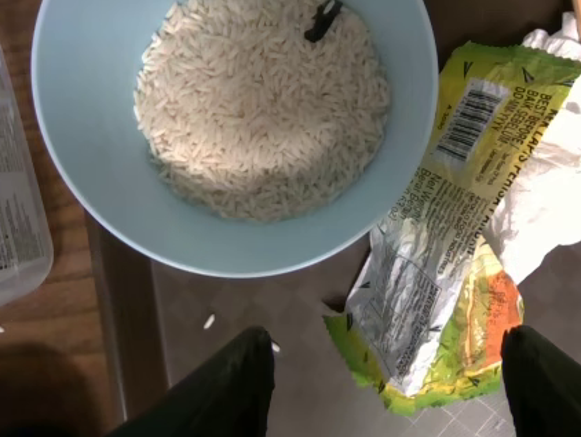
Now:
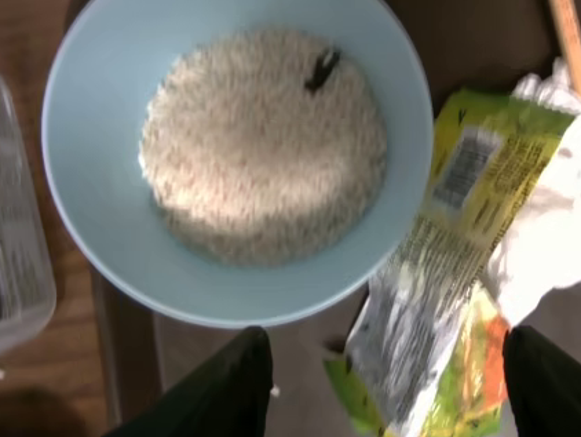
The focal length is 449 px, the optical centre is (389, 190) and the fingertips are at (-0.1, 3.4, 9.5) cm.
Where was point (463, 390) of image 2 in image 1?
[465, 346]
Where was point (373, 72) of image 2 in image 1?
[376, 21]
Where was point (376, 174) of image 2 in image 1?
[379, 128]
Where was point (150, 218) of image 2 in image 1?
[147, 172]
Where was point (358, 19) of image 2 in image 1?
out of view
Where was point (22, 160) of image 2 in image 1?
[14, 112]
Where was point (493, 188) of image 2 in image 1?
[499, 139]
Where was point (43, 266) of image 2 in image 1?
[38, 220]
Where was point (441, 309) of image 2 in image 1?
[443, 264]
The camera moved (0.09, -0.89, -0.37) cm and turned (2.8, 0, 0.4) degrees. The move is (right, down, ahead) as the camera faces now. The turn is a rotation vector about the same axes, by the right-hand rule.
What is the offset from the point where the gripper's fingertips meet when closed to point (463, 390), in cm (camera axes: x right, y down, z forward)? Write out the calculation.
In image 1: (465, 346)
Lens distortion: small
Without the rotation = (465, 346) rotated by (-2.8, 0, -0.4) degrees = (468, 370)
Shift in y = 370 - 390 = -20 px
Pixels from centre = 370 - 190 = 180 px
Depth = (focal length * move down - pixels from centre * move ahead) / shift = (449 * (-0.89) - 180 * (-0.37)) / (-20) = (-399.61 - (-66.6)) / (-20) = -333.01 / (-20) = 16.7 cm
Right of the camera = (x - centre x) * depth / focal length = (463 - 389) * 16.7 / 449 = 2.8 cm
Down from the camera = (y - centre y) * depth / focal length = (390 - 190) * 16.7 / 449 = 7.4 cm
From the fingertips = (right, down, depth) - fingertips = (2.8, 7.4, 16.7) - (-0.1, 3.4, 9.5) = (2.9, 4.0, 7.2) cm
Would closing now pinch that exact spot? no
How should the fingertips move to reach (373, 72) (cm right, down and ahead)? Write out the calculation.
In image 1: (376, 21)
Lens distortion: small
Without the rotation = (376, 21) rotated by (-2.8, 0, -0.4) degrees = (375, 46)
Shift in y = 46 - 72 = -26 px
Pixels from centre = 46 - 190 = -144 px
Depth = (focal length * move down - pixels from centre * move ahead) / shift = (449 * (-0.89) - (-144) * (-0.37)) / (-26) = (-399.61 - 53.28) / (-26) = -452.89 / (-26) = 17.4 cm
Right of the camera = (x - centre x) * depth / focal length = (373 - 389) * 17.4 / 449 = -0.6 cm
Down from the camera = (y - centre y) * depth / focal length = (72 - 190) * 17.4 / 449 = -4.6 cm
From the fingertips = (right, down, depth) - fingertips = (-0.6, -4.6, 17.4) - (-0.1, 3.4, 9.5) = (-0.5, -8.0, 7.9) cm
Would closing now pinch that exact spot? no
